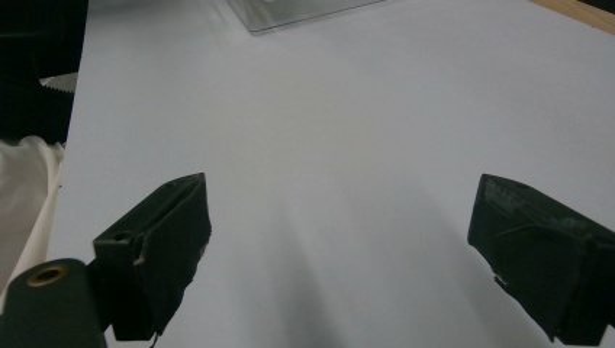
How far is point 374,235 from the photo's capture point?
18.1 cm

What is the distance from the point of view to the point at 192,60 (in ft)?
1.07

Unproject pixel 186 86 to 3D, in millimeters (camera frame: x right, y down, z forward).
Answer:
(-113, -82, 296)

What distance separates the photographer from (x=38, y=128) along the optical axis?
0.35m

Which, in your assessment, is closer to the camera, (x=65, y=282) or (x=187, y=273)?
(x=65, y=282)

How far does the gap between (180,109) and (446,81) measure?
23.1cm

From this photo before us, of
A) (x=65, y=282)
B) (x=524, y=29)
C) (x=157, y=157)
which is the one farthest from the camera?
(x=524, y=29)

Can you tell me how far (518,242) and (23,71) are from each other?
0.52m

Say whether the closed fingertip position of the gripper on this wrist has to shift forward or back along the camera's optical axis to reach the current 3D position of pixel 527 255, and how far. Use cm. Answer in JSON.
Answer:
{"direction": "back", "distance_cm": 3.9}

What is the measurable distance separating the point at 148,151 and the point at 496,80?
0.29m

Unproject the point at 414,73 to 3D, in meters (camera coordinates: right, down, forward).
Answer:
(0.096, -0.090, 0.283)

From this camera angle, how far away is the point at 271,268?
0.17m

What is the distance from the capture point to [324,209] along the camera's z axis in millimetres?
195

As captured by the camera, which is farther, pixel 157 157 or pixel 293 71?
pixel 293 71

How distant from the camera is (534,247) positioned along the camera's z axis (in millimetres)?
71

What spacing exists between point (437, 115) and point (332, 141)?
86mm

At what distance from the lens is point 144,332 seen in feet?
0.22

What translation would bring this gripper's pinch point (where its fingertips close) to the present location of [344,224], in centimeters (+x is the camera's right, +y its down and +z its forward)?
(1.3, 2.3, 7.5)

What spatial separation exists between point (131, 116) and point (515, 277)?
29.1 centimetres

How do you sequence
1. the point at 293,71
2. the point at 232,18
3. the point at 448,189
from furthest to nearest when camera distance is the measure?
the point at 232,18 > the point at 293,71 > the point at 448,189

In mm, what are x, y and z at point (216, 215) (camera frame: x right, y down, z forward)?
(-57, 26, 198)

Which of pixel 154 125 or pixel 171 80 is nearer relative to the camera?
pixel 154 125

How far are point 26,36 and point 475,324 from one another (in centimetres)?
52.5

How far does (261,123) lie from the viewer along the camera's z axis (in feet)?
0.83

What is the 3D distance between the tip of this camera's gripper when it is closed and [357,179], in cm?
10.0

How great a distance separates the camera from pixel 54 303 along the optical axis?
0.176 feet

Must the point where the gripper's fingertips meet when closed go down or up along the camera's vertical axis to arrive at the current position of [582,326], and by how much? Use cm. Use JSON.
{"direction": "down", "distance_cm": 2.5}
